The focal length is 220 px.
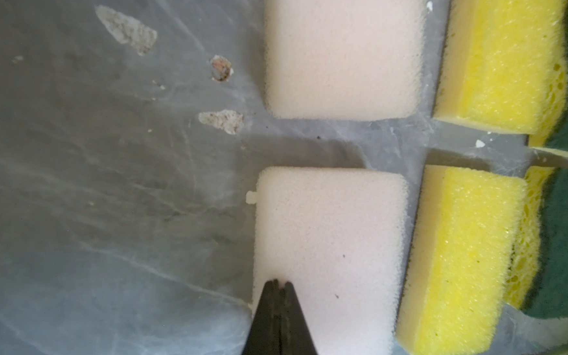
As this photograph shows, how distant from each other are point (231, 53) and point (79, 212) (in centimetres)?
9.0

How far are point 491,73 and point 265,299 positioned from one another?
165mm

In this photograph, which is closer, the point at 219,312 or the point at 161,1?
the point at 161,1

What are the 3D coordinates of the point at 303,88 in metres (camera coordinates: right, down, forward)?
(0.008, -0.034, 0.087)

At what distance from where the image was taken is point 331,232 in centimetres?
9.7

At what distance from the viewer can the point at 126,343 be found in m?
0.098

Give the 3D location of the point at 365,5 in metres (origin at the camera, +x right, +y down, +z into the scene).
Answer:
(0.035, -0.069, 0.093)

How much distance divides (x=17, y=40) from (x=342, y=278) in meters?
0.153

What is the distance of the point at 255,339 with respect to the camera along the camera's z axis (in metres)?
0.065

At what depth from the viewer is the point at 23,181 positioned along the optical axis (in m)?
0.078

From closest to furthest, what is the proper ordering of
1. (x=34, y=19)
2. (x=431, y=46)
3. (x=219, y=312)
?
(x=34, y=19) → (x=219, y=312) → (x=431, y=46)

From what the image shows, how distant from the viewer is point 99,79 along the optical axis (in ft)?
0.267

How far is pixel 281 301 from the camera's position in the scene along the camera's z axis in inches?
3.20

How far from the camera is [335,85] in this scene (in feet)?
0.303

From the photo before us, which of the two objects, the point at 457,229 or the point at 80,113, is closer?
the point at 80,113

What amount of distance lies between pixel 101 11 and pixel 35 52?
0.027m

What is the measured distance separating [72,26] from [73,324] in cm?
11.3

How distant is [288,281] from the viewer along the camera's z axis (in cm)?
9.2

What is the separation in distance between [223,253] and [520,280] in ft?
0.798

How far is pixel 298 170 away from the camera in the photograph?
9.5cm

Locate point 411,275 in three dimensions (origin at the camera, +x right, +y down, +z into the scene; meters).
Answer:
(0.085, 0.061, 0.151)

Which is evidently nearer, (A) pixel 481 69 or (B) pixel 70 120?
(B) pixel 70 120

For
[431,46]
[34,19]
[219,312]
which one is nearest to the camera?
[34,19]
